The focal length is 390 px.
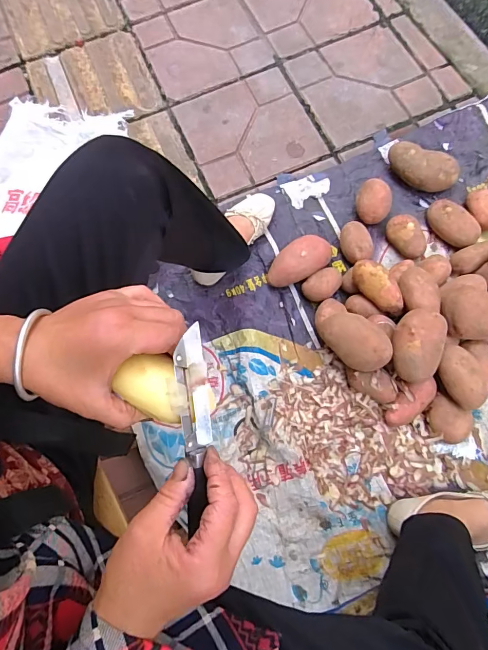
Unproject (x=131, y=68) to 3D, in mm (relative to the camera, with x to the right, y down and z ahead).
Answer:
(-290, -660, 1010)

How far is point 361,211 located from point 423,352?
13.10 inches

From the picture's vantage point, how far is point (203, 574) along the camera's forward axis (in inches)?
9.73

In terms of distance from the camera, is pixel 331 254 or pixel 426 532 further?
pixel 331 254

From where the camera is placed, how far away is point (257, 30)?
1.013 metres

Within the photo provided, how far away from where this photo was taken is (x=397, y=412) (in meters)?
0.704

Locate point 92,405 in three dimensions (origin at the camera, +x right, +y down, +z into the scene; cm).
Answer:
(-11.2, 5.9, 28.9)

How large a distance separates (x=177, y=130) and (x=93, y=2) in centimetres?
49.5

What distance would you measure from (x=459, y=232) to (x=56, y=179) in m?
0.725

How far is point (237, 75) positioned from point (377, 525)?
41.03 inches

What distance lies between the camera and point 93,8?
1076 mm

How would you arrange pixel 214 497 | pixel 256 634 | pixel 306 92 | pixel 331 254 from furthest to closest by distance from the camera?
pixel 306 92 → pixel 331 254 → pixel 256 634 → pixel 214 497

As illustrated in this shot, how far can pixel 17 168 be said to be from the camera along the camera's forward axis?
0.904 m

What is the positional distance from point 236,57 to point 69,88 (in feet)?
1.397

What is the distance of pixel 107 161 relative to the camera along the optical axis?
0.396 metres

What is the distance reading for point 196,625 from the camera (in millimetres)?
350

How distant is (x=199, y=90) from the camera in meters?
0.965

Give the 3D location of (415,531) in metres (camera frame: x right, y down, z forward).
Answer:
(0.255, 0.308, 0.586)

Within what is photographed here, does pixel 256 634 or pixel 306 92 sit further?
pixel 306 92

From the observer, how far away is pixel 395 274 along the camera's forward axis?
762mm

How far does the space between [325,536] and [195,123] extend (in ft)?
3.059

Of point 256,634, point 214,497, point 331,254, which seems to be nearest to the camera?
point 214,497

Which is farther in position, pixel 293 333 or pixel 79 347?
pixel 293 333
